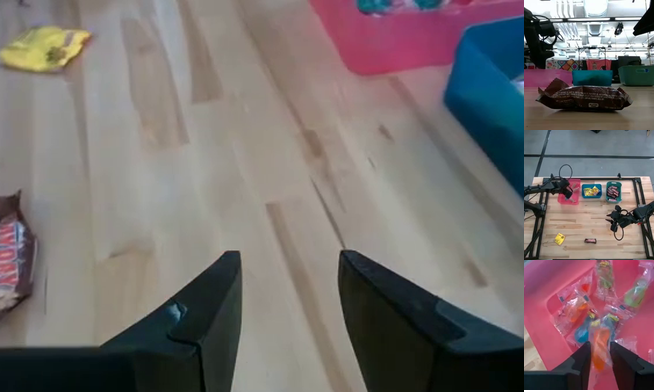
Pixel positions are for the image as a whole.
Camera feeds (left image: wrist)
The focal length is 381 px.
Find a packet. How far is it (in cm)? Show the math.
Pixel: (43, 46)
Endpoints: (1, 49), (82, 49)
Size in pixels = 82 - 1 = 81 px
Real size ≈ 8.7 cm
Depth = focal length * real size / size in pixels = 381 * 8.7 / 81 = 40.9 cm
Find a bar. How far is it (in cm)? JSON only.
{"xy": [5, 255], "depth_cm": 24.9}
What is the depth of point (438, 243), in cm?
28.0
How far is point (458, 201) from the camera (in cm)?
30.2
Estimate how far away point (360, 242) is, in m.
0.282
